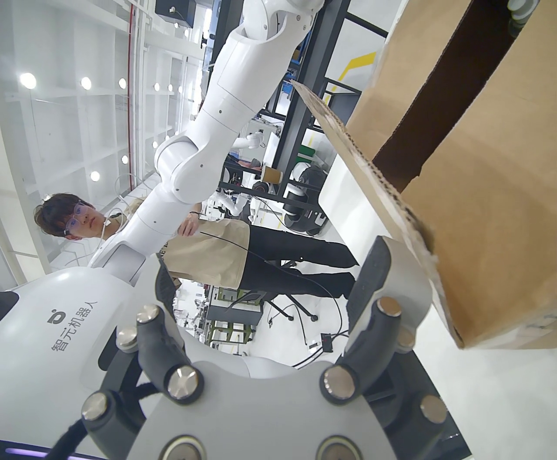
what's the real distance point (261, 274) to point (53, 328)
Answer in millimeters. Roughly is fine. Return JSON. Answer: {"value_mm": 799}
distance camera point (148, 337)
Answer in millimeters. Roughly is fine. Return JSON. Answer: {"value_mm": 70}
Tell me the distance from the viewpoint to point (252, 230). Answer in millimeters. Roughly is fine. Return JSON. Answer: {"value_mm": 1016}
Between point (302, 322) and point (159, 278), how far is it? Answer in millimeters. Roughly is fine. Return JSON. Answer: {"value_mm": 2057}
